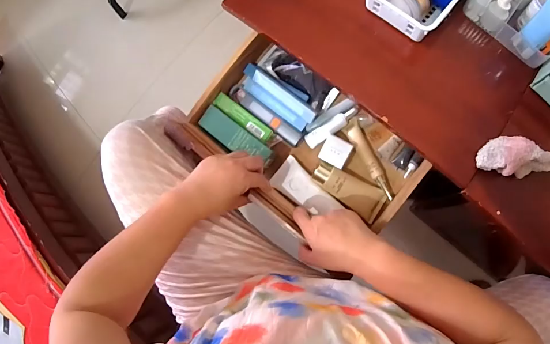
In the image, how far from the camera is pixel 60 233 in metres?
0.712

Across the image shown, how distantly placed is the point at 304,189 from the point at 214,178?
0.541 ft

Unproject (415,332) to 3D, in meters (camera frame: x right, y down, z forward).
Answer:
(0.135, 0.162, 0.306)

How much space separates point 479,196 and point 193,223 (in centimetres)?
39.2

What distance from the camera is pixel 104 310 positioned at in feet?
1.248

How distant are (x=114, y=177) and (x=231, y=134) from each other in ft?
0.674

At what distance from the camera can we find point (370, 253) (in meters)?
0.428

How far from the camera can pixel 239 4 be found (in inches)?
20.44

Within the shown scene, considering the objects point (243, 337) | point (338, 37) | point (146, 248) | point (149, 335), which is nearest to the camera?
point (243, 337)

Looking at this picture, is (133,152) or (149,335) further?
(149,335)

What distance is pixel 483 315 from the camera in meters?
0.339

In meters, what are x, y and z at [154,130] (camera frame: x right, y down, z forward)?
(-0.201, -0.067, 0.560)

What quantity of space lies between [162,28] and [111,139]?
738 mm

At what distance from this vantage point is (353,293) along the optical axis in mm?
429

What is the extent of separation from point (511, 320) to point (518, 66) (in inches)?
18.87

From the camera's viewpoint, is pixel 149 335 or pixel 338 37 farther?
pixel 149 335

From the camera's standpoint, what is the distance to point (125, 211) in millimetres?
523

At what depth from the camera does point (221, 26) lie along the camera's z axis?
3.525 ft

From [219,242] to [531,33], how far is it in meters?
0.571

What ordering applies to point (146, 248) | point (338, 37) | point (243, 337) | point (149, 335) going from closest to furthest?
1. point (243, 337)
2. point (146, 248)
3. point (338, 37)
4. point (149, 335)

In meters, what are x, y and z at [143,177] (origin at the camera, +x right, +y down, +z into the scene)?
(-0.200, 0.009, 0.512)

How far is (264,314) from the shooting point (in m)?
0.317
